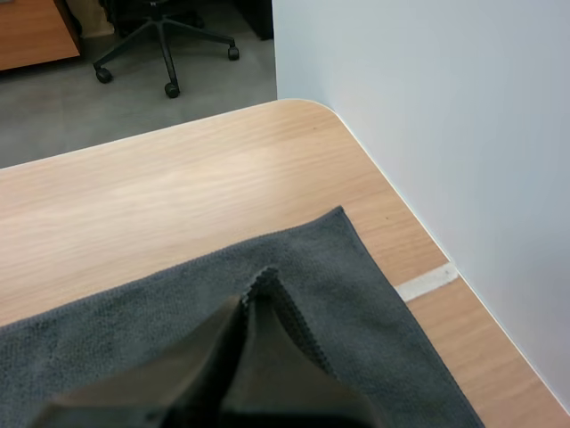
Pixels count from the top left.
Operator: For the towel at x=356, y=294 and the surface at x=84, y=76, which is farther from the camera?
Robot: The surface at x=84, y=76
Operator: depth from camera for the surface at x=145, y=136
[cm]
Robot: 30.5cm
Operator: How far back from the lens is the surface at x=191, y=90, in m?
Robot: 1.490m
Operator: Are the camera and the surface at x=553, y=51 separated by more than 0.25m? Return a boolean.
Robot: False
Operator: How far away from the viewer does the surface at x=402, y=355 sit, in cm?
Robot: 19.4cm
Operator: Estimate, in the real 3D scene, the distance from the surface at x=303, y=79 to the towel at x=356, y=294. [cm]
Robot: 24.9cm
